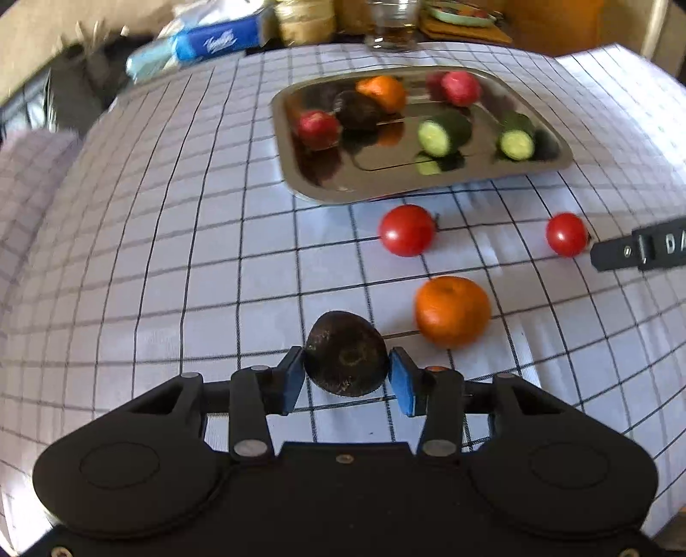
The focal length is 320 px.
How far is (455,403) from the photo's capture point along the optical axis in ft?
0.256

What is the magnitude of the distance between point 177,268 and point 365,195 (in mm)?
147

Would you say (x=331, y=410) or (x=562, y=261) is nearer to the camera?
(x=331, y=410)

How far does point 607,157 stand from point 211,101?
1.643 feet

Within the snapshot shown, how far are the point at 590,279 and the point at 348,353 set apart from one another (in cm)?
19.6

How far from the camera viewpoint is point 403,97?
27.5cm

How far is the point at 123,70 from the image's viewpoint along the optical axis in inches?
20.60

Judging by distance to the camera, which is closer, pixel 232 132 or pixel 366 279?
pixel 366 279

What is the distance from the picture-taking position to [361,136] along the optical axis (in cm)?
27.8

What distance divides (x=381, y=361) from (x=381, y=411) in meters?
0.039

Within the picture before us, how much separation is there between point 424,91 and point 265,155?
0.617ft

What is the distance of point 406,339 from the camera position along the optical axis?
0.183 meters

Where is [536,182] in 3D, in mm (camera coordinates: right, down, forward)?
(171, -88, 243)

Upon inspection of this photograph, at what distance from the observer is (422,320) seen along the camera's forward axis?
6.45 inches

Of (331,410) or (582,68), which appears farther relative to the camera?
(582,68)

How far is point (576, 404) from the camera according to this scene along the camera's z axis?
0.501 feet

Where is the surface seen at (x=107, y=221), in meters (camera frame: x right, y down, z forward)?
(-0.239, -0.059, 0.250)

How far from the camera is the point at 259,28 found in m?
0.368

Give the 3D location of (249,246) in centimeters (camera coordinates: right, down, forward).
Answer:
(-7.0, -2.4, 22.2)

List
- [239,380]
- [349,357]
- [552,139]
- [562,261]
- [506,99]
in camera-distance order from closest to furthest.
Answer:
[239,380], [349,357], [562,261], [552,139], [506,99]

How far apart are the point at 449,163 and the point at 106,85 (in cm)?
78.2

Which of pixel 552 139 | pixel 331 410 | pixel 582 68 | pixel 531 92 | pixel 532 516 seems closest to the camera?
pixel 532 516

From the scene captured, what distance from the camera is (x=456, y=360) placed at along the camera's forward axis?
17.5 centimetres
